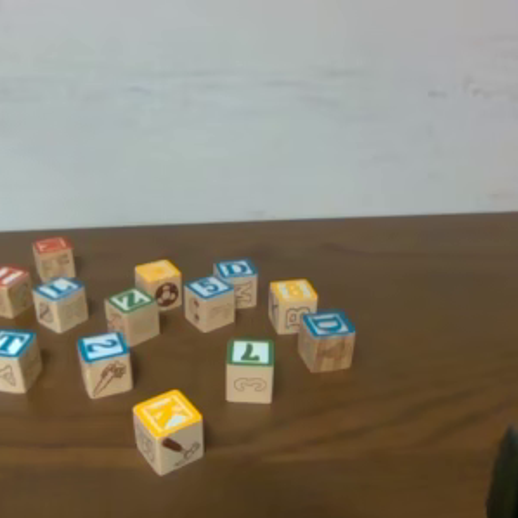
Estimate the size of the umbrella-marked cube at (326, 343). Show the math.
True span: about 4.2 cm
Endpoints: (326, 310), (326, 371)
Apparent span = 371 - 310 = 61 px
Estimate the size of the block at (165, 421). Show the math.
True span: about 4.1 cm
Endpoints: (155, 396), (183, 465)
Apparent span = sqrt((183 - 155)^2 + (465 - 396)^2) = 74 px
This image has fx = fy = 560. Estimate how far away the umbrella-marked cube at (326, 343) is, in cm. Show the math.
Distance = focal length * true span / apparent span = 560 * 4.2 / 61 = 38.6 cm
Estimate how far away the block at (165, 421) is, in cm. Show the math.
Distance = focal length * true span / apparent span = 560 * 4.1 / 74 = 31.0 cm
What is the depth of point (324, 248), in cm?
56.5
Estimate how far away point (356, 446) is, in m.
0.329
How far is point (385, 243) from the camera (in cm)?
57.1
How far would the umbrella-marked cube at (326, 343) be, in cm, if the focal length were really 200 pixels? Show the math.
Distance = focal length * true span / apparent span = 200 * 4.2 / 61 = 13.8 cm
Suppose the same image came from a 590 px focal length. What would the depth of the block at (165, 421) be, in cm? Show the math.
Distance = focal length * true span / apparent span = 590 * 4.1 / 74 = 32.7 cm
